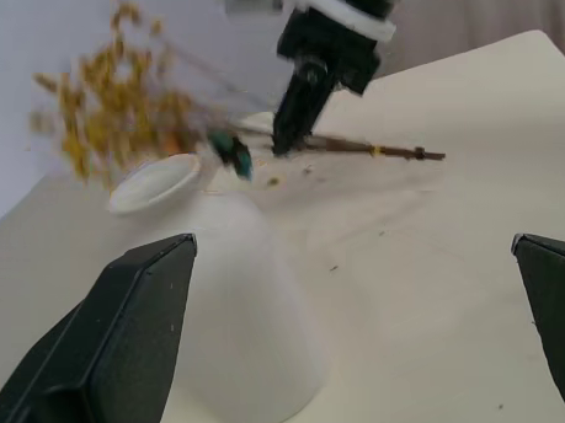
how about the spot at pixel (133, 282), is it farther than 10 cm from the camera no
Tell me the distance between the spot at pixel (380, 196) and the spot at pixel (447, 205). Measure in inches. 2.5 in
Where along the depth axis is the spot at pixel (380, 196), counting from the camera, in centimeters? 40.9 cm
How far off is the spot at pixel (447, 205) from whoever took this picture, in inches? 14.3 in
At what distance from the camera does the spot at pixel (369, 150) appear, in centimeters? 48.1 cm
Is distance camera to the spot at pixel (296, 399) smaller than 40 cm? yes
